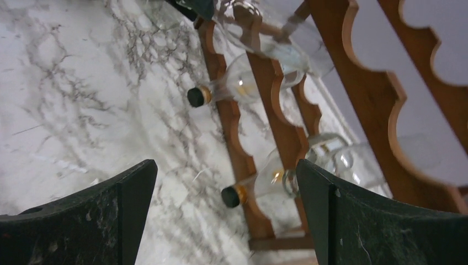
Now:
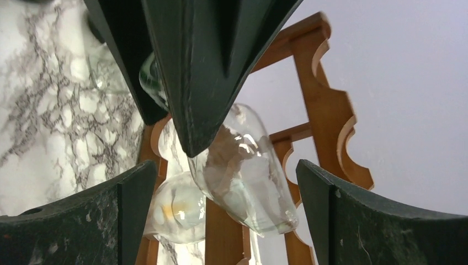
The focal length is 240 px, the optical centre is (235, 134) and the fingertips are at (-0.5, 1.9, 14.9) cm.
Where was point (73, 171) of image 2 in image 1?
[172, 80]
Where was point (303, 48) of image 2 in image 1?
out of view
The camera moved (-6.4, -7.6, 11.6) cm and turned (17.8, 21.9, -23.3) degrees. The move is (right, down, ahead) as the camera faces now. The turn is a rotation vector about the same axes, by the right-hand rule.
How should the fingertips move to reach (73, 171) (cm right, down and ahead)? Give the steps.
Same point in image 1: (172, 80)
Lens distortion: small
Corrected for the turn = (172, 80) rotated by (-17.8, -21.9, 23.3) degrees = (81, 108)
Parallax in y = 108 - 171 = -63 px
Pixels from centre = 108 - 134 = -26 px
Depth = (focal length * move down - pixels from centre * move ahead) / parallax = (240 * (-7.6) - (-26) * 11.6) / (-63) = (-1824 - (-301.6)) / (-63) = -1522.4 / (-63) = 24.2 cm
Right of the camera ~ -16.6 cm
Down from the camera ~ 3.8 cm
From the fingertips = (right, down, depth) - fingertips = (-16.6, 3.8, 24.2) - (-0.5, 1.9, 14.9) = (-16.1, 1.9, 9.3) cm
Between the fingers? no
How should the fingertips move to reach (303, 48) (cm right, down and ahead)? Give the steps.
Same point in image 1: out of view, so can't triangulate
Depth ~ 24.9 cm
Right of the camera = (x - centre x) * depth / focal length = (303 - 235) * 24.9 / 240 = 7.1 cm
Down from the camera = (y - centre y) * depth / focal length = (48 - 134) * 24.9 / 240 = -8.9 cm
From the fingertips = (right, down, depth) - fingertips = (7.1, -8.9, 24.9) - (-0.5, 1.9, 14.9) = (7.6, -10.8, 10.0) cm
Between the fingers? no
